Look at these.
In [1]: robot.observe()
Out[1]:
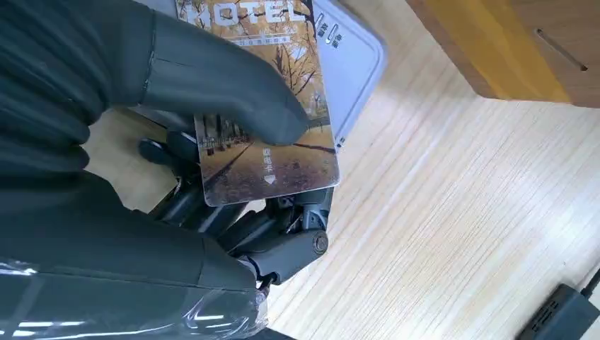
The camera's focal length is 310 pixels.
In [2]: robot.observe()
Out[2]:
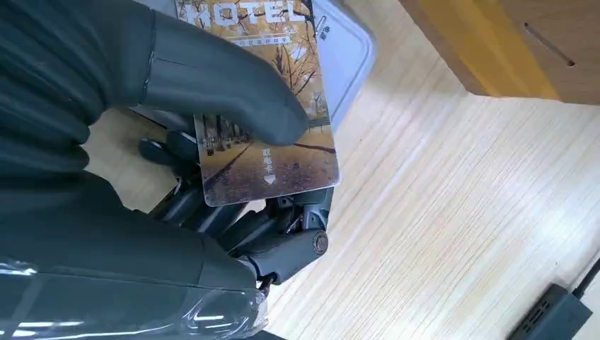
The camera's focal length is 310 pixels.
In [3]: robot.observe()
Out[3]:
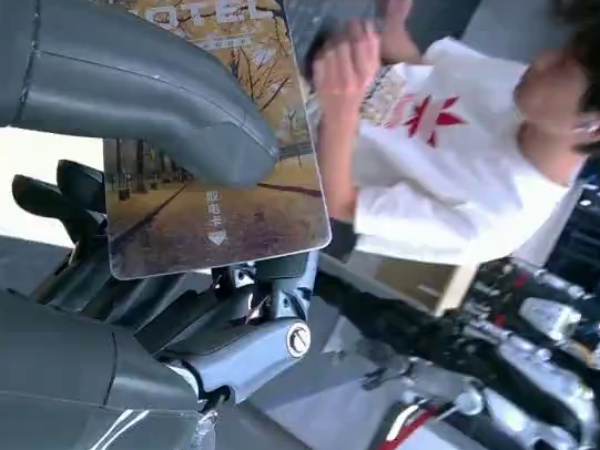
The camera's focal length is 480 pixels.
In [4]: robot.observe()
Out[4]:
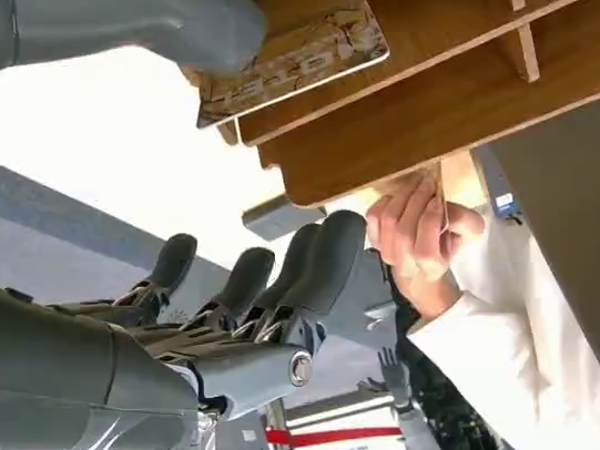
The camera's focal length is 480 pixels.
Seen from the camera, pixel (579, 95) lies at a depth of 16.2 centimeters.
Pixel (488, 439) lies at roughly 194.8 centimeters from the camera.
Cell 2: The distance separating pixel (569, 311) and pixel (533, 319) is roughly 3.0 centimeters.
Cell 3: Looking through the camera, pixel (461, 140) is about 93.3 centimeters away.
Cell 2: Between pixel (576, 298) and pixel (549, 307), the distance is 2.8 centimeters.
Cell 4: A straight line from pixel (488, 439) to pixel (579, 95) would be 210.4 centimeters long.
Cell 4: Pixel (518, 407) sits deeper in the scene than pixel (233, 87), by 57.8 centimeters.
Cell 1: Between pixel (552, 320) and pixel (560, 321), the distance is 0.8 centimeters.
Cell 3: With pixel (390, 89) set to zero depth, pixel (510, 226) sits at -22.1 centimeters.
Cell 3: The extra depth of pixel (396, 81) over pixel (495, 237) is 22.2 centimeters.
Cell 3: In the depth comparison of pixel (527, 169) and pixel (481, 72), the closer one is pixel (527, 169).
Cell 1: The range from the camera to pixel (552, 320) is 26.1 centimeters.
